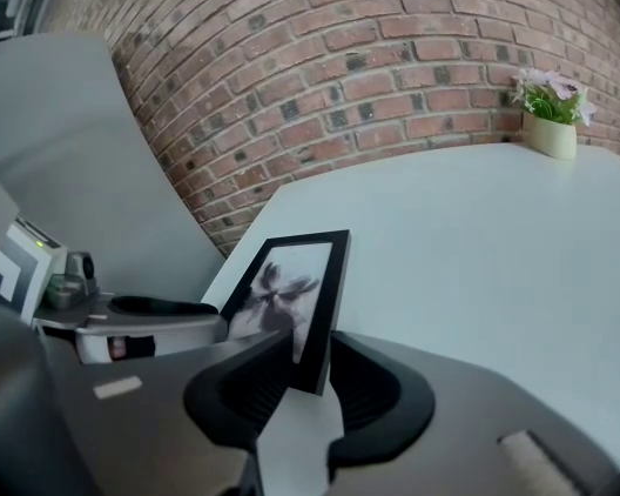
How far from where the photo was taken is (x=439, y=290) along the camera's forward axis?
4.53 inches

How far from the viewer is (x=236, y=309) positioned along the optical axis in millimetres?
161

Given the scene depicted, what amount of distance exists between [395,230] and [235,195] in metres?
0.500

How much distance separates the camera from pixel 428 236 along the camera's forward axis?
0.517 feet

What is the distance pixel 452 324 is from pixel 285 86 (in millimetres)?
490

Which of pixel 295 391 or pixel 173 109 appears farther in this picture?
pixel 173 109

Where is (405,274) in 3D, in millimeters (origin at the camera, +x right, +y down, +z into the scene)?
(80, 22, 138)

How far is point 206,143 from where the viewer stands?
42.2cm

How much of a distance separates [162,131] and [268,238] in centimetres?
54.4

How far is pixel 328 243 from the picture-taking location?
0.187m

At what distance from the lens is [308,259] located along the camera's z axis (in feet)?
0.594

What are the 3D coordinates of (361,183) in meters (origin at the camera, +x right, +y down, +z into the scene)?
(0.092, -0.116, 0.302)

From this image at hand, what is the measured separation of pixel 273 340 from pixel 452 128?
0.530 m

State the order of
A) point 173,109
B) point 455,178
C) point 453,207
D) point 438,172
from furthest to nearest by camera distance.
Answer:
1. point 173,109
2. point 438,172
3. point 455,178
4. point 453,207

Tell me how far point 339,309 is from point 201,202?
2.072 feet

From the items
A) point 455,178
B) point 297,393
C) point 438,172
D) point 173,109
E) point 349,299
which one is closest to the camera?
point 297,393

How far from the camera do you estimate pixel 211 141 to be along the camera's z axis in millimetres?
416

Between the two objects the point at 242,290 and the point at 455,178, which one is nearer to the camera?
the point at 242,290

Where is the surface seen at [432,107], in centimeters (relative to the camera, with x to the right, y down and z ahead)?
(27.4, -31.4, 28.3)

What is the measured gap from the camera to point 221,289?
0.207m

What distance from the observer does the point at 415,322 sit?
0.107 m

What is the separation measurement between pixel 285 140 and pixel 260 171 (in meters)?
0.115
